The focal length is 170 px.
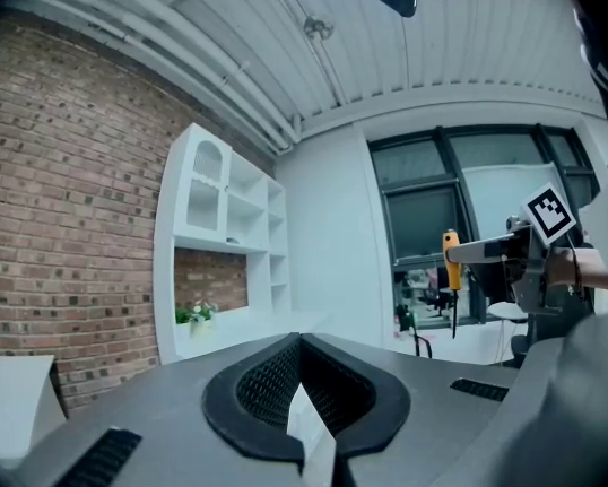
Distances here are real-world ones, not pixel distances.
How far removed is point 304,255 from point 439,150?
2.065 m

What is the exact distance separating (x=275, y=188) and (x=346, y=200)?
71.1 cm

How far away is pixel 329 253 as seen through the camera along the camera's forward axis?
1657mm

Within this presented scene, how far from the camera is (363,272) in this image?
1.506 metres

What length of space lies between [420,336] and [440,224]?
3.749ft

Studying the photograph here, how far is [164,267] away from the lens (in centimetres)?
63.6

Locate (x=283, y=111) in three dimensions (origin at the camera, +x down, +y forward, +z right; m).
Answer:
(-1.611, 1.779, -0.237)

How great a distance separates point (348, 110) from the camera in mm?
1688

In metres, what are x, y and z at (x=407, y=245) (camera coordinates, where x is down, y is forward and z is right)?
(0.018, 1.662, 1.090)

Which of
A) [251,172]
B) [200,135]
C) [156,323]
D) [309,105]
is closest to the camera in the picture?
[156,323]

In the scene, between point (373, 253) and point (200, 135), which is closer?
point (200, 135)

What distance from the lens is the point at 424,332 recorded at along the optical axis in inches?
51.69

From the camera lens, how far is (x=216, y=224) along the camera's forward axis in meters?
0.848

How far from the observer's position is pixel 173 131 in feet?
2.941

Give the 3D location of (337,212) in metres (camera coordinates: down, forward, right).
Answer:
(-0.307, 1.693, 0.335)

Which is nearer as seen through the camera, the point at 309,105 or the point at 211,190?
the point at 211,190

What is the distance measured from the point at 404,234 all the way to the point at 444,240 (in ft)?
5.504

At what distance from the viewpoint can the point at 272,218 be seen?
4.915ft

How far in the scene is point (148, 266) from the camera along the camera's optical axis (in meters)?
0.724

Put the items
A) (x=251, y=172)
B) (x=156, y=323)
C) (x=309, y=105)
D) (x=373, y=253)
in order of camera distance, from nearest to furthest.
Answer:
1. (x=156, y=323)
2. (x=251, y=172)
3. (x=373, y=253)
4. (x=309, y=105)

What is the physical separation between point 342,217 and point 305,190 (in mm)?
544

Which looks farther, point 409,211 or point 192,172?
point 409,211

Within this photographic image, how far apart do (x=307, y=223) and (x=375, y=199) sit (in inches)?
28.37
